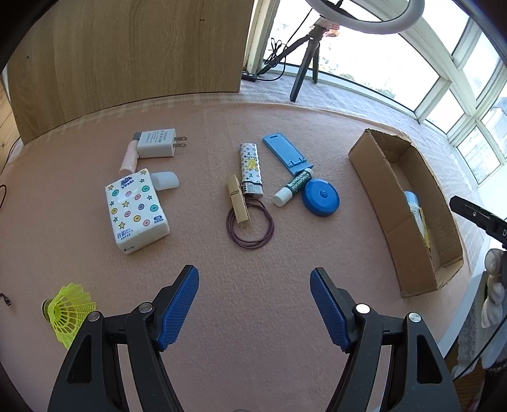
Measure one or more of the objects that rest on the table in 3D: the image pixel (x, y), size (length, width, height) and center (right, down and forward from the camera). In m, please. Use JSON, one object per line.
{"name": "white tissue pack", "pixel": [138, 220], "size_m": [0.074, 0.054, 0.029], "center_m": [-0.117, 0.005, 0.170]}
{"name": "green glue stick", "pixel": [285, 194], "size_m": [0.068, 0.015, 0.016], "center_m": [0.049, -0.022, 0.231]}

